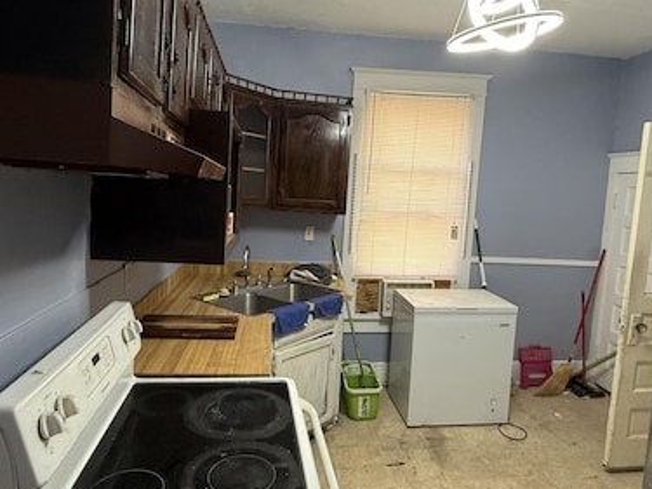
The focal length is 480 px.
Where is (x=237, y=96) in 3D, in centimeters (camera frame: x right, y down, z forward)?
(-55, -92, 298)

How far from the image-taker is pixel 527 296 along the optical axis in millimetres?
3789

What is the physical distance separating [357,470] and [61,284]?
6.38 feet

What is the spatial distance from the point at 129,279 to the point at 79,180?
66cm

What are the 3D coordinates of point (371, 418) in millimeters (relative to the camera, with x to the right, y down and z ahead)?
(297, 1124, 3162)

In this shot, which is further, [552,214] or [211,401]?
[552,214]

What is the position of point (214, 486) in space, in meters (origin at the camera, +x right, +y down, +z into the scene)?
(-0.22, 0.48, 0.98)

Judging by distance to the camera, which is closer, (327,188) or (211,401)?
(211,401)

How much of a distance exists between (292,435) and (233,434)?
141 mm

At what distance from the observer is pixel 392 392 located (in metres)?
3.49

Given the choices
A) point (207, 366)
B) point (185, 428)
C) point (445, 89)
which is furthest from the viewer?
point (445, 89)

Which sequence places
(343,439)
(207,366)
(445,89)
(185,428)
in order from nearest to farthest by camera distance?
(185,428)
(207,366)
(343,439)
(445,89)

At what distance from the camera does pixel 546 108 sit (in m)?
3.59

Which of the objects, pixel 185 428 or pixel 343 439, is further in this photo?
pixel 343 439

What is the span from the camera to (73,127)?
0.68m

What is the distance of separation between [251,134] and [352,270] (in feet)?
4.01

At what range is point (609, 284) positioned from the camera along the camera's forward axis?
3708 mm

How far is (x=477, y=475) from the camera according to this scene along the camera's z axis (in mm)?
2610

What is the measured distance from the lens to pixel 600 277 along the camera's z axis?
12.4ft

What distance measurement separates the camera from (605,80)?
361 centimetres

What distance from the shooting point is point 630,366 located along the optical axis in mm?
2620

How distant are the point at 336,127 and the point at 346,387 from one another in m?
1.71

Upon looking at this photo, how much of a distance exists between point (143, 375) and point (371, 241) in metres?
2.30
